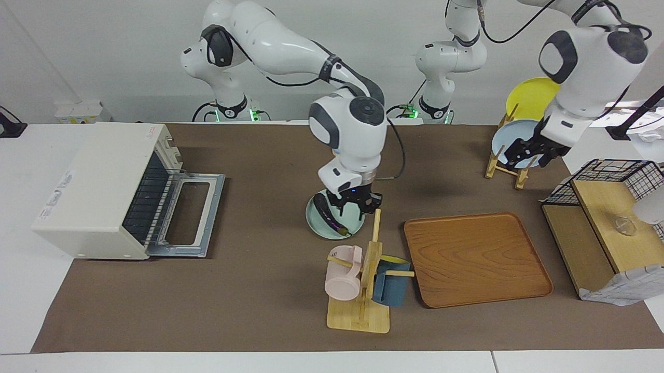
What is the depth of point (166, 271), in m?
0.896
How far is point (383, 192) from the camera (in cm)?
106.4
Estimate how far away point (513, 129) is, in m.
1.048
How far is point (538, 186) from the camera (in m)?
1.091
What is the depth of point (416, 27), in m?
1.573
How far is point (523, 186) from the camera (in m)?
1.071
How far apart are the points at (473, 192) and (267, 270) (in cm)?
71.1
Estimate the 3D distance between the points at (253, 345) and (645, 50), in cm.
98.2
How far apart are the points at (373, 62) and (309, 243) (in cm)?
118.4
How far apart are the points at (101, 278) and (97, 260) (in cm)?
5.4
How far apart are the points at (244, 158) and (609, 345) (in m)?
1.183
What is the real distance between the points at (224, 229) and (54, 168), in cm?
66.3
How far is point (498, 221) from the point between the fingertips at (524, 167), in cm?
24.5
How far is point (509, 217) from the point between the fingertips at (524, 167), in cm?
25.5
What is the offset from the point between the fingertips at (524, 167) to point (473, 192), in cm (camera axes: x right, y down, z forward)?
-1.8, 7.0, 25.0
